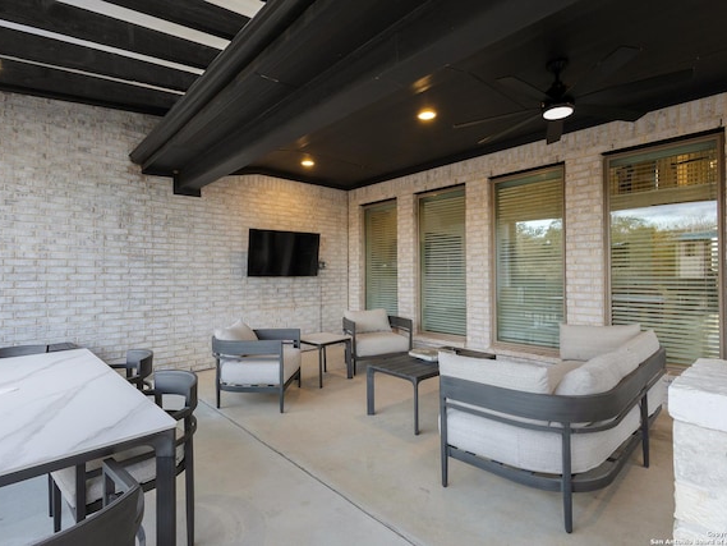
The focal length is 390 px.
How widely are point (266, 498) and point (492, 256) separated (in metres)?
4.27

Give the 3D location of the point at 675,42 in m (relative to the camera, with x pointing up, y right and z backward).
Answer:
(1.78, 2.41, -3.10)

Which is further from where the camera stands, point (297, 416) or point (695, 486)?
point (297, 416)

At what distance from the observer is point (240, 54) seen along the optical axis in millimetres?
2686

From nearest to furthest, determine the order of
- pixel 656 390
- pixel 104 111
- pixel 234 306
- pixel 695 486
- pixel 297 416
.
pixel 695 486, pixel 656 390, pixel 297 416, pixel 104 111, pixel 234 306

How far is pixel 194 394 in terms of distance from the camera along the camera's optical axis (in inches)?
80.6

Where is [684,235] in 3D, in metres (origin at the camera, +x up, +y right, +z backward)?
(0.38, 3.26, -4.09)

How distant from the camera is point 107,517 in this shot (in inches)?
34.7

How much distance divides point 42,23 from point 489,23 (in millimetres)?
3287

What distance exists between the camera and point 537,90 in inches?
119

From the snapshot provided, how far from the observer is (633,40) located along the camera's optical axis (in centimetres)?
304

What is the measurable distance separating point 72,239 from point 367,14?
13.9ft

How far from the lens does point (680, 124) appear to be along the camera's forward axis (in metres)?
4.00

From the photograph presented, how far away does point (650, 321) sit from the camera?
169 inches

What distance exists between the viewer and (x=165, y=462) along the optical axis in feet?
4.88

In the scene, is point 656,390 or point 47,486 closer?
point 47,486

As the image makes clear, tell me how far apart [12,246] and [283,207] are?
3.60 metres

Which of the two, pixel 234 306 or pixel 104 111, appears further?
pixel 234 306

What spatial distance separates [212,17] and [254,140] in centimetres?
100

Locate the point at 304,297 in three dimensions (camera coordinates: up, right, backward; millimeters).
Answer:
(-433, -1056, -6915)

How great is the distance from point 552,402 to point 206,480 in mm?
2234

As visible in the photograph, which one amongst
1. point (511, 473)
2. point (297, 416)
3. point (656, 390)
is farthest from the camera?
point (297, 416)

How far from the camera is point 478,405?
7.63ft
